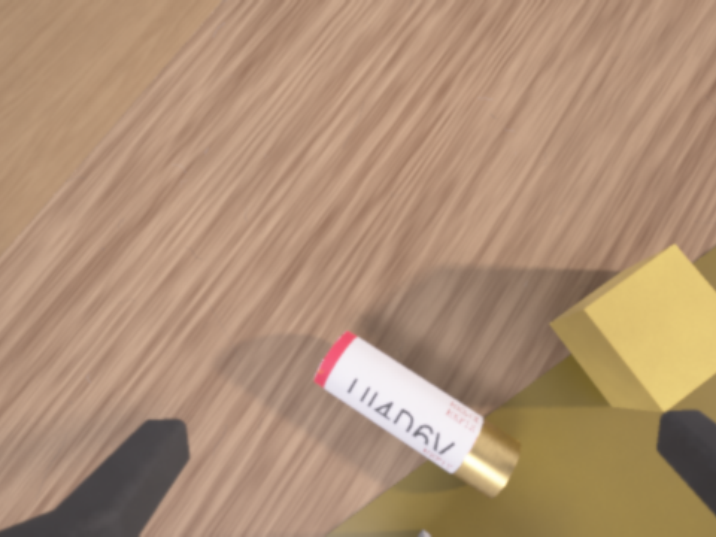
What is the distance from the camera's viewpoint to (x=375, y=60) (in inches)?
8.33

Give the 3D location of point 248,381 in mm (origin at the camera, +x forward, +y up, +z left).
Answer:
(185, -42, 40)

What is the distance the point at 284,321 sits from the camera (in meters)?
0.189

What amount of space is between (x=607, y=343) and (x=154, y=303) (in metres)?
0.163

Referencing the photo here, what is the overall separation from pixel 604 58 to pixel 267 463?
21.3 centimetres

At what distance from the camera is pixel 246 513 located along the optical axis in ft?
0.572

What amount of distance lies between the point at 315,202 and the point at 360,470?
10.3cm

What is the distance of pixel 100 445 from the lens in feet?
0.606

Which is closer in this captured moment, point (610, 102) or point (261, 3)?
point (610, 102)

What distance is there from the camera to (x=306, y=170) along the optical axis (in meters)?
0.202

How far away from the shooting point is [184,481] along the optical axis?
7.04 inches

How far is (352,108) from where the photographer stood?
20.7 centimetres

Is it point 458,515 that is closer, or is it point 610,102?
point 458,515

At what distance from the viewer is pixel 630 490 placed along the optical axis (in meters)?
0.163

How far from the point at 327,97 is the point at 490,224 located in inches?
3.45

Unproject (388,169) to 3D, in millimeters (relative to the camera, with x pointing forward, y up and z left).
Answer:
(199, 41, -13)

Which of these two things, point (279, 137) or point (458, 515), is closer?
point (458, 515)
